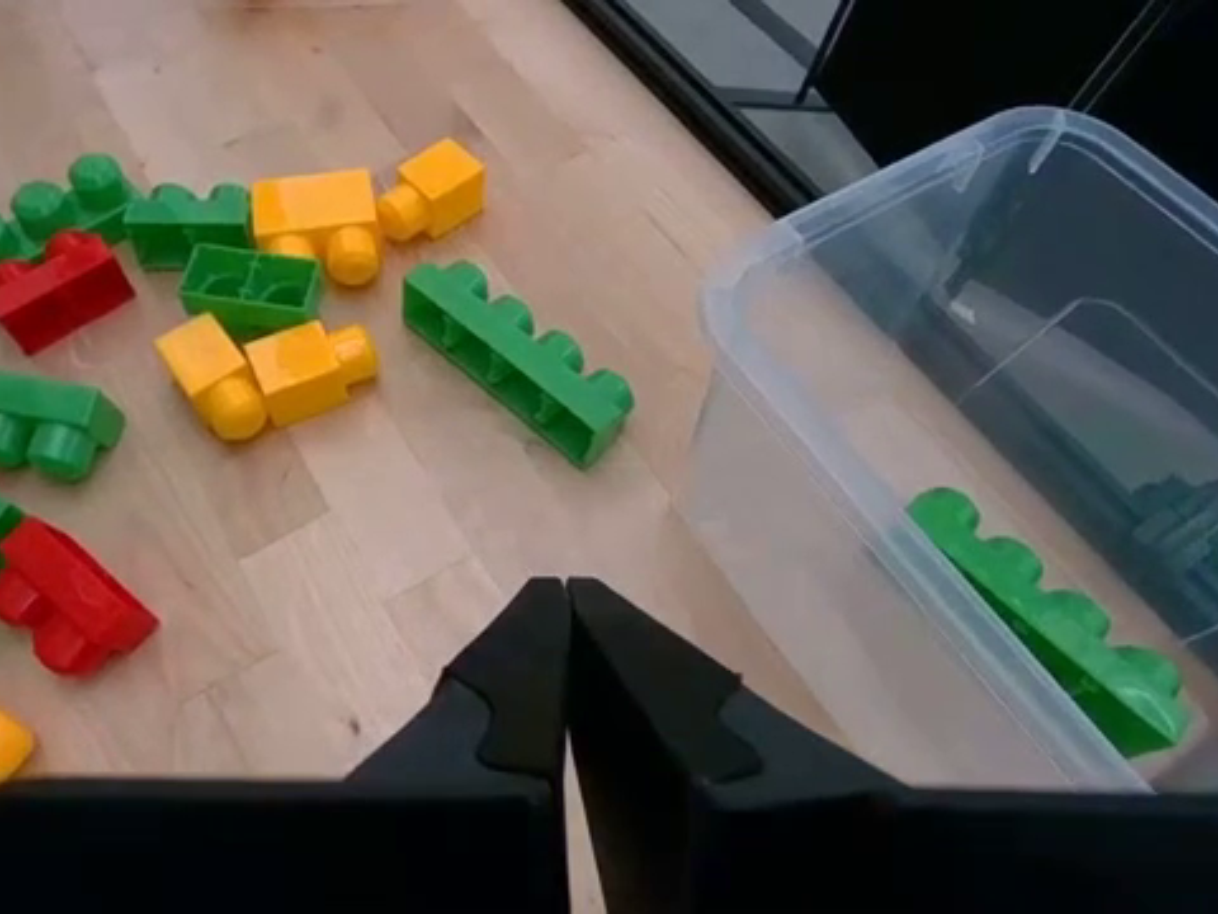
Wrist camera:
Prompt: After turning this image 90 degrees to the left, is the red block at (57, 595) in the bottom or top half?
Response: Bottom.

Prompt: Would the centre of the photo get closer to the small green block at (44, 422) if the small green block at (44, 422) were nudged slightly leftward?
Response: No.

Prompt: If objects in the photo were listed from top to bottom, which of the red block at (57, 595) or the small green block at (44, 422) would come earlier?
Response: The small green block.

